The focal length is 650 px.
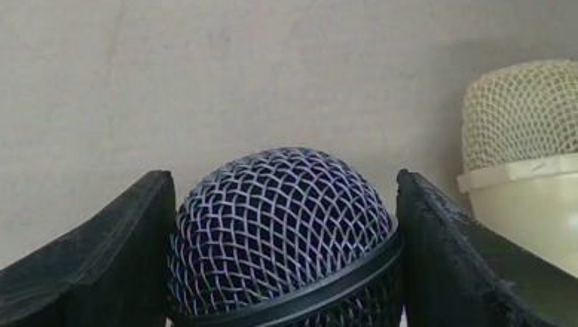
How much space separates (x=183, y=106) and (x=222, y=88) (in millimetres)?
14

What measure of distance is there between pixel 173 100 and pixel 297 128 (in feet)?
0.144

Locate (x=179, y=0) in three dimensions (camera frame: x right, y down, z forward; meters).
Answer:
(-0.039, -0.058, 0.227)

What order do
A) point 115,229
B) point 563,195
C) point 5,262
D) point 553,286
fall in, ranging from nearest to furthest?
1. point 553,286
2. point 115,229
3. point 563,195
4. point 5,262

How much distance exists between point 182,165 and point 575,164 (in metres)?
0.121

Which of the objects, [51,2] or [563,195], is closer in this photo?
[563,195]

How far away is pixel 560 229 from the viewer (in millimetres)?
172

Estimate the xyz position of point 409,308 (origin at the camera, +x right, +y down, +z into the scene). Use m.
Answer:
(0.023, 0.027, 0.124)

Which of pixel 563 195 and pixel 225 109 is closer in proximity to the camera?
pixel 563 195

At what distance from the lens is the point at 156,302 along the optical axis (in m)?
0.118

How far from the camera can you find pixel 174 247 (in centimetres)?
12.3

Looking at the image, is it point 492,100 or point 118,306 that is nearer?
point 118,306

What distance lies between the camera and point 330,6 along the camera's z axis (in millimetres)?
228

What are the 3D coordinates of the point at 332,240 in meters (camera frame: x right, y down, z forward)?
(0.008, 0.013, 0.116)

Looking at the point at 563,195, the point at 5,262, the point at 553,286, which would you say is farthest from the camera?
the point at 5,262

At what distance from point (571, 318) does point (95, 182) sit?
174 millimetres

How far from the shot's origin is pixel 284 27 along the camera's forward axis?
0.226m

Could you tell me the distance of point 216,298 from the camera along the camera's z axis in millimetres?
116

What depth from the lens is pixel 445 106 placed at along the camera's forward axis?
8.72 inches

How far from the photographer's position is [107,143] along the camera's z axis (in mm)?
217

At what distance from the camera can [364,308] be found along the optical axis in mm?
115

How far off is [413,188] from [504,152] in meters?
0.061
